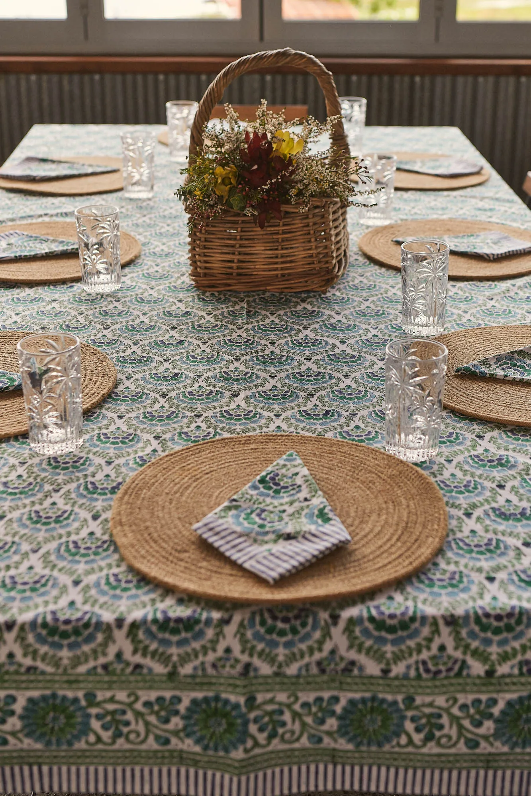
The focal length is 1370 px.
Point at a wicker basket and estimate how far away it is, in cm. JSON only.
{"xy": [283, 239], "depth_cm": 223.3}
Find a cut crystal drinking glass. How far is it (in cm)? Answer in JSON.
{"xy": [414, 398], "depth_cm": 170.0}
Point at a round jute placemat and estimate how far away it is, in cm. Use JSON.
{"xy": [228, 465], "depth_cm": 167.3}
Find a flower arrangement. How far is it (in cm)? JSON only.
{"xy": [265, 168], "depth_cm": 212.3}
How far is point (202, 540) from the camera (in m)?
1.526
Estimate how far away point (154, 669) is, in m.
1.420
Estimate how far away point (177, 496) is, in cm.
160.4
